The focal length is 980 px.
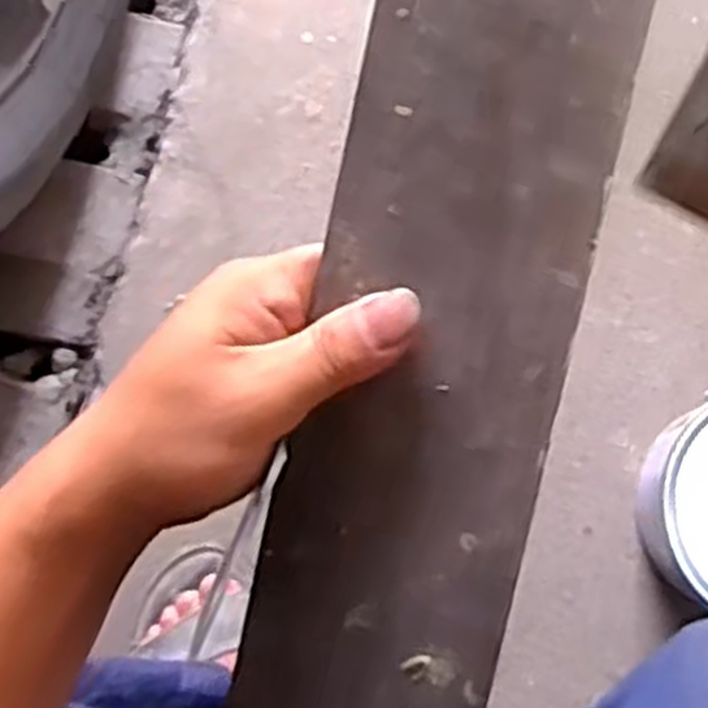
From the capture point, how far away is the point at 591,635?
2.617 feet

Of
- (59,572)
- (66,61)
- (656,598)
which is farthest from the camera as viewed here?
(66,61)

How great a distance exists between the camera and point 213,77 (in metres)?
0.909

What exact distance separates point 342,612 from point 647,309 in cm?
52.2

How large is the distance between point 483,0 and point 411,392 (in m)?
0.132

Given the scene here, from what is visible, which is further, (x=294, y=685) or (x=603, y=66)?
(x=294, y=685)

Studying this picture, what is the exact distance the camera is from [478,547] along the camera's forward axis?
0.346 meters

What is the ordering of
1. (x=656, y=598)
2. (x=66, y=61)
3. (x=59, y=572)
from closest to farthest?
1. (x=59, y=572)
2. (x=656, y=598)
3. (x=66, y=61)

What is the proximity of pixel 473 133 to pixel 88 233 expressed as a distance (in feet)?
2.297

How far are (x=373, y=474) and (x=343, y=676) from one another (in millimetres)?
72

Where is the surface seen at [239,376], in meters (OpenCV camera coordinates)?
(-0.033, 0.005, 0.319)

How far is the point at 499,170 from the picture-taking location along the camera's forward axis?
12.36 inches

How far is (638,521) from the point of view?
0.795 metres

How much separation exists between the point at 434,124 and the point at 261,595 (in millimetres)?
172

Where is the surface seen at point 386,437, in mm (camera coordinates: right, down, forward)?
(13, 27, 344)

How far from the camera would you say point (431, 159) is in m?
0.319

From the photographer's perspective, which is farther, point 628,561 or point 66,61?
point 66,61

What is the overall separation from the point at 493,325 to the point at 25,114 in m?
0.630

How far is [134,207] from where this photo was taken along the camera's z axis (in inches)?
37.32

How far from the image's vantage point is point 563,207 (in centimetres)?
31.0

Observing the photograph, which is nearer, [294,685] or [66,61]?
[294,685]

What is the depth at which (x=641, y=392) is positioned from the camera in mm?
804

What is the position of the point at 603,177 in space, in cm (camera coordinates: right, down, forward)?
(8.0, -5.6, 30.3)
